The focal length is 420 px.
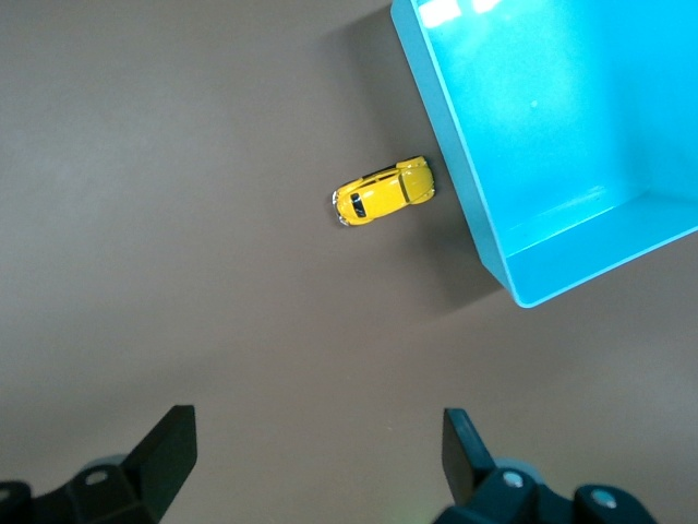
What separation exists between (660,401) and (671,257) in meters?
0.217

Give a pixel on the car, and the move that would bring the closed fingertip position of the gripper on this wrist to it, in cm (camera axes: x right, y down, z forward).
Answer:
(382, 191), offset (4.2, -13.4, 27.4)

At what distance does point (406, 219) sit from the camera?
19.04 inches

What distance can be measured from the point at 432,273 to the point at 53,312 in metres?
0.432

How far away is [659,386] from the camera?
23.27 inches

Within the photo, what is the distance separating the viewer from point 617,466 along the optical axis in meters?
0.624

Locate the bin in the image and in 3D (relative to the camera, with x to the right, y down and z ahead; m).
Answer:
(464,164), at (0.102, -0.091, 0.384)

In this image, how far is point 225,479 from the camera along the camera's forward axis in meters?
0.552

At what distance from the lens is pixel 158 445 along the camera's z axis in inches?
4.79

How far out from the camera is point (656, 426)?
0.610 meters

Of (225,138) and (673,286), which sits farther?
(673,286)

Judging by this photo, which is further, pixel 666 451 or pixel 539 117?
pixel 666 451

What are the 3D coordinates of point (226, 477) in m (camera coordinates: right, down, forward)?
(-0.165, 0.281, 0.551)

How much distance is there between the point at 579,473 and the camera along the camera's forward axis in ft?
2.033

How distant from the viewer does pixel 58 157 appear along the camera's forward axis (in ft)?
1.385

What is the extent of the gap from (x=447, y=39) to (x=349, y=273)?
10.64 inches

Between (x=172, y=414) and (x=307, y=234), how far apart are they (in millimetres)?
345

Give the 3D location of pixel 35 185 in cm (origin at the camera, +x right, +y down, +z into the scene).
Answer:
(-32.3, -8.0, 42.7)

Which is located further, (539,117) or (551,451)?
(551,451)
